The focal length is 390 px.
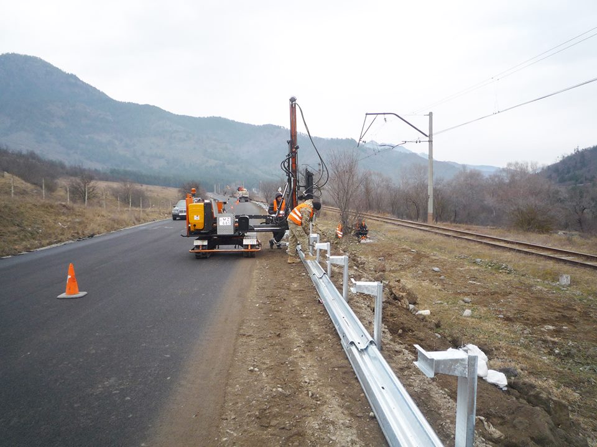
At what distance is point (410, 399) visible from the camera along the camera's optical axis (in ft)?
9.21

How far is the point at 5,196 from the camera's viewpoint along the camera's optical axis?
68.6ft

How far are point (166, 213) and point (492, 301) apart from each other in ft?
109

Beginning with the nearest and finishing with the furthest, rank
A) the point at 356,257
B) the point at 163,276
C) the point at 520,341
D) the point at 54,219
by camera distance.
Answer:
the point at 520,341
the point at 163,276
the point at 356,257
the point at 54,219

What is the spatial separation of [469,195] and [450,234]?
31.2 metres

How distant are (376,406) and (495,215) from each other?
39.8 meters

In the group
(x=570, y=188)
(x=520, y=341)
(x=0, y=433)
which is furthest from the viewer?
(x=570, y=188)

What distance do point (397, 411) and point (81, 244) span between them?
49.5ft

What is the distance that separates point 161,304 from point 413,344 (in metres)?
4.09

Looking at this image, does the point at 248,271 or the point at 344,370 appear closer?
the point at 344,370

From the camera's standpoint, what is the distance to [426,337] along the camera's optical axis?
5262 millimetres

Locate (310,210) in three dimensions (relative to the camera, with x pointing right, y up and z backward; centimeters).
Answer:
(30, 32, -969)

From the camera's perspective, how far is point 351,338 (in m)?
4.16

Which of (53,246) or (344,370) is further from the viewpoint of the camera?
(53,246)

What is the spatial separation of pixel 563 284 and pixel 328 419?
8101 millimetres

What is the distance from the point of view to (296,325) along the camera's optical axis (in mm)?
5410

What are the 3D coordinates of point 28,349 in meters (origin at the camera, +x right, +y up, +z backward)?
(-3.26, -1.52, -4.67)

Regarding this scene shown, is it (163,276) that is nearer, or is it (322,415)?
(322,415)

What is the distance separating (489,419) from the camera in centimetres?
321

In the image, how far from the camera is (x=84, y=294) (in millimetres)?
7113

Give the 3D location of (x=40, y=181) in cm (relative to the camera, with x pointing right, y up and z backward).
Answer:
(-2996, 488, -4488)

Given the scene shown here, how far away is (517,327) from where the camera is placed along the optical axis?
6.34m

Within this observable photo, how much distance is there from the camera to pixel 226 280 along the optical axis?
27.4ft
